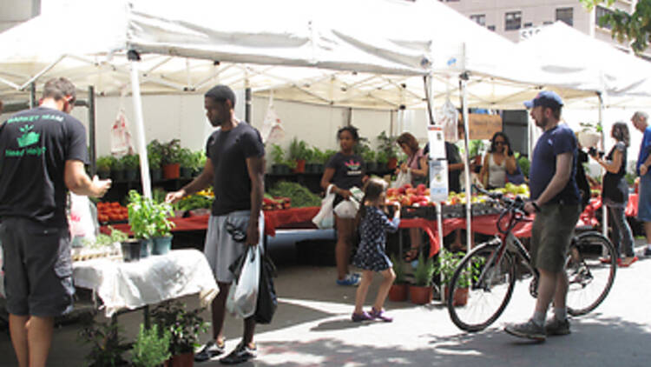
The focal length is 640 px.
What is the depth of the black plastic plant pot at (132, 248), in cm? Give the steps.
Edge pixels: (131, 238), (131, 261)
Physical size ≈ 15.8 cm
Size in pixels = 261 - 238 = 23 px
Distance = focal length × physical size / size in pixels = 640 × 15.8 / 23 = 439.7 cm
